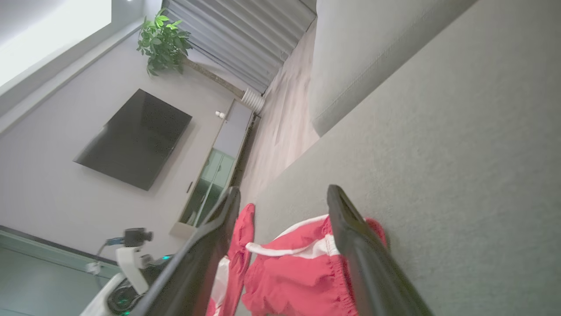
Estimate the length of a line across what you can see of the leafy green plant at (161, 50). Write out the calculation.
Actual size ≈ 74.1 cm
Opposite edges: (153, 74), (171, 23)
Size in pixels = √((171 - 153)² + (74 - 23)²) = 54 px
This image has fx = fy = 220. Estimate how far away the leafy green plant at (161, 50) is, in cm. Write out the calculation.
Distance from the camera = focal length · actual size / size in pixels = 220 · 74.1 / 54 = 301.9 cm
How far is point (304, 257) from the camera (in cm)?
29.1
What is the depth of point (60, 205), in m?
1.845
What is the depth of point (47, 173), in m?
1.877
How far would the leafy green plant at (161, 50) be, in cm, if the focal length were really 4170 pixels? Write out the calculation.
Distance from the camera = focal length · actual size / size in pixels = 4170 · 74.1 / 54 = 5722.2 cm
